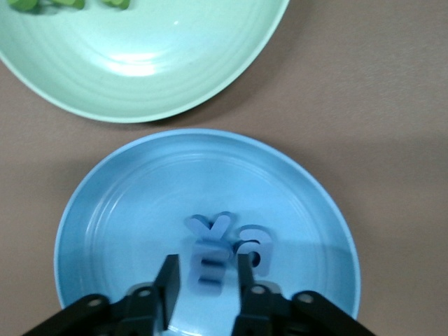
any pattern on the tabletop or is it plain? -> plain brown, no obvious pattern
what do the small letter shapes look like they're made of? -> They look like they're made of foam.
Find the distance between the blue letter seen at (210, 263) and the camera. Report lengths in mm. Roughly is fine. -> 188 mm
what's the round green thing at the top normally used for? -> It's a plate or shallow dish, normally used for serving or holding food.
